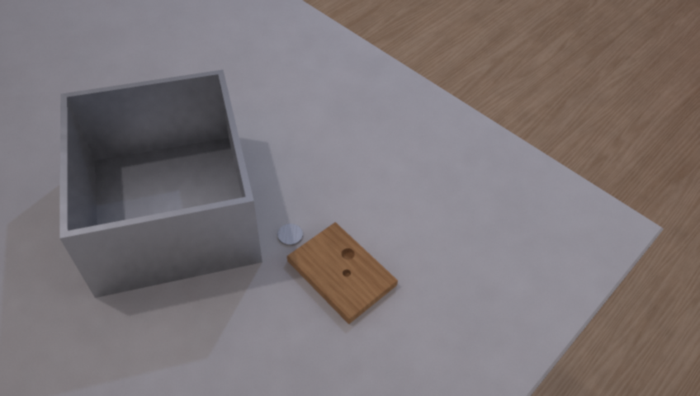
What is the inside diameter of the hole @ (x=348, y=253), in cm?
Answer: 1
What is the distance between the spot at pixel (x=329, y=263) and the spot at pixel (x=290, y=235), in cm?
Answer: 5
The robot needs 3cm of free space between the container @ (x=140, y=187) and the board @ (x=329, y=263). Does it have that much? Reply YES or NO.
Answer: NO.
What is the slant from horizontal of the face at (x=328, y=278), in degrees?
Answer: 0
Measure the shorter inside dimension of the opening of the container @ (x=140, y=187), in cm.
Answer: 12
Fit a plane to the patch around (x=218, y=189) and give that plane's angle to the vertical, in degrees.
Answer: 90
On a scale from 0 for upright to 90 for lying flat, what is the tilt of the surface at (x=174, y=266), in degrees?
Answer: 0
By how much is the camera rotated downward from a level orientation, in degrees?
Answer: 52
